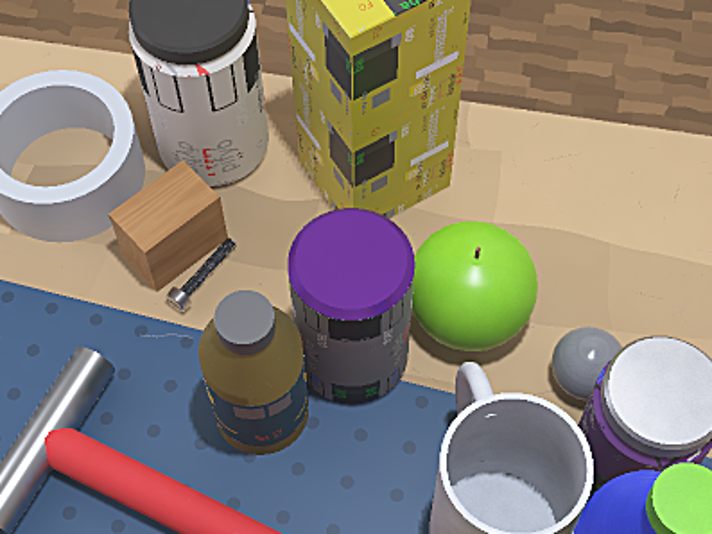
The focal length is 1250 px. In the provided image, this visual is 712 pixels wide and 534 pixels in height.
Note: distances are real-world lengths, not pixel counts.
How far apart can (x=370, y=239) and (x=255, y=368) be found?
8.9 cm

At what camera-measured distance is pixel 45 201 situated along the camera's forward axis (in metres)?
0.751

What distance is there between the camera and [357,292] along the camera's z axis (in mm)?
637

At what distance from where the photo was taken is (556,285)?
30.57 inches

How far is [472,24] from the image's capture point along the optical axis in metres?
1.743

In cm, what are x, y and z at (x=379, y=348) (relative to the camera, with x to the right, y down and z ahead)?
(1.2, 4.4, 67.4)

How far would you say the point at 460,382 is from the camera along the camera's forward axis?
675mm

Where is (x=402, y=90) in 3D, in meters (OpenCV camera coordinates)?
(0.025, -0.096, 0.682)

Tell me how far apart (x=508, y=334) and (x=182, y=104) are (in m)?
0.231

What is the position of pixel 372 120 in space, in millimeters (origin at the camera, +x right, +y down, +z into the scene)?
(9, -81, 690)

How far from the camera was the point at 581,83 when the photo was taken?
169.4 centimetres

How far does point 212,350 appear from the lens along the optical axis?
645 millimetres

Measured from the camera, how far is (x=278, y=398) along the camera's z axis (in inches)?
26.02

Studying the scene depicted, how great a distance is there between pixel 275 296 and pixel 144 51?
0.171 m

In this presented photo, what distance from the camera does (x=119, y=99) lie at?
0.786 metres
